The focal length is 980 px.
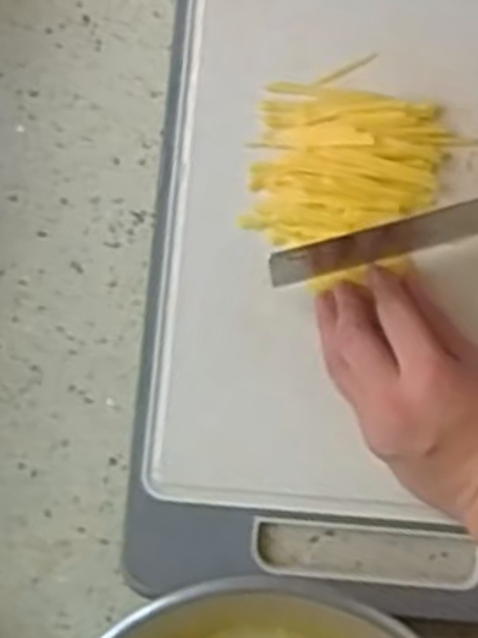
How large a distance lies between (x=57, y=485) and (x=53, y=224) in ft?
0.526

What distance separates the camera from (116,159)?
0.630 metres

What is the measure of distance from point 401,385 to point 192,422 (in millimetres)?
135

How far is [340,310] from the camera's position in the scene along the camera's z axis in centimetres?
58.6

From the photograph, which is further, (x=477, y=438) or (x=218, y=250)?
(x=218, y=250)

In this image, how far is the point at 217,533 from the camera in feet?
1.993

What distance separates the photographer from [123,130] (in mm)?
631

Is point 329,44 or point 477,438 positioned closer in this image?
point 477,438

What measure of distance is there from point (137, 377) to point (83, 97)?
0.603 ft

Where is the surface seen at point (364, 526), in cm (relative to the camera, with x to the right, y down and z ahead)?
(7.5, 12.0, 61.1)

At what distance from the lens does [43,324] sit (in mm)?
623

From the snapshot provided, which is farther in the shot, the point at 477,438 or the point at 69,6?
the point at 69,6

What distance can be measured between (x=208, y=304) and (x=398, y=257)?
12.1 centimetres

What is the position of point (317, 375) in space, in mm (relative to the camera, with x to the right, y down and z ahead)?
(48, 33, 615)

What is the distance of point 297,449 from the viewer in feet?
2.008

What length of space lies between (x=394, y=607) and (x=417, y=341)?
0.155m

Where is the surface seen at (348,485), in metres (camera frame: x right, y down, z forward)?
(0.066, 0.097, 0.611)

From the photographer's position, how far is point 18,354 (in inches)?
24.48

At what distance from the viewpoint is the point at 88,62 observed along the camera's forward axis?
24.87 inches

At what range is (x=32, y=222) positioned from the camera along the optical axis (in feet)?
2.058

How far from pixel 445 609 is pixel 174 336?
0.716 feet
